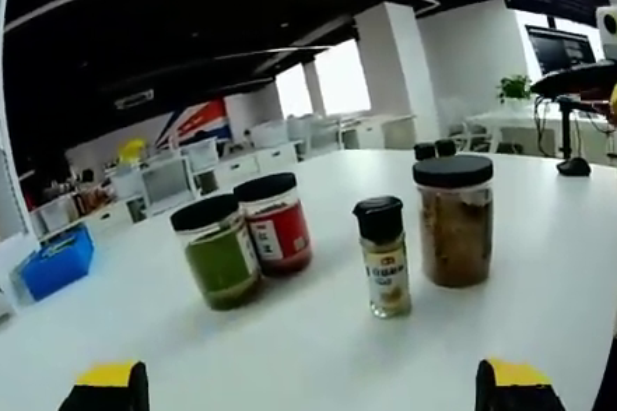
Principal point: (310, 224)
Q1. Where in 3D space is the small black-capped spice bottle, relative to the camera? Use the camera axes x right, y down, z forward and give the answer in millimetres.
A1. (62, 27, 241)

